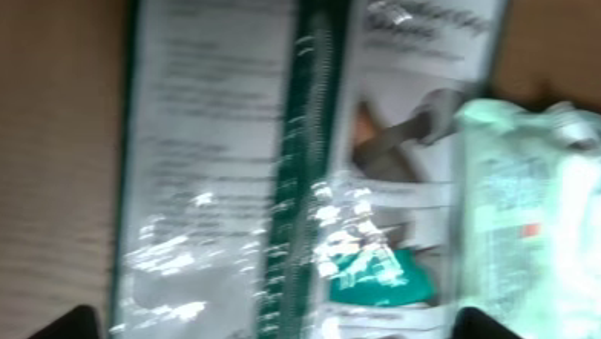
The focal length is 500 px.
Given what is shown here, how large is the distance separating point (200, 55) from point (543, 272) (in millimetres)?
151

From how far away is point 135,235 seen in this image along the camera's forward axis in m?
0.17

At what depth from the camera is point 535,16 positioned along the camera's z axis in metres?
0.20

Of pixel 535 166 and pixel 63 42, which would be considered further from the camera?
pixel 535 166

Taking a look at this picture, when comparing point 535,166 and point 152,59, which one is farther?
point 535,166

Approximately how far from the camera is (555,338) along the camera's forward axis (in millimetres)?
202

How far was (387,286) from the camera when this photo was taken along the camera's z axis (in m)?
0.19

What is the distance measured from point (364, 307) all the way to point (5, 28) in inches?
6.29

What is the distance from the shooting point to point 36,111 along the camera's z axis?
0.17 meters

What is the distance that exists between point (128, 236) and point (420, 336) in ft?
0.38

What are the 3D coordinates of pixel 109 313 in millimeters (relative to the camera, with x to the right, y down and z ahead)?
(-71, 54, 182)

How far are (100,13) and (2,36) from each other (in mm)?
33

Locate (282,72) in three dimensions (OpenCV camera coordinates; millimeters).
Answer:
(-6, -33, 168)

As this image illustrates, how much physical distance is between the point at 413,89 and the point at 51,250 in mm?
141

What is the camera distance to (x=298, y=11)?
0.17m

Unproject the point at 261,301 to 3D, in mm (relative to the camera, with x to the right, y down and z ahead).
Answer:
(-15, 48, 183)

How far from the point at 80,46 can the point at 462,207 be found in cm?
14.8

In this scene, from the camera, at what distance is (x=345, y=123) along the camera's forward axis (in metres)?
0.17

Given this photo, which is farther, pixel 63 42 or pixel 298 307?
pixel 298 307

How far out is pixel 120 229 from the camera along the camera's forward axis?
173 millimetres

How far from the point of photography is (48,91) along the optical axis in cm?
16.6
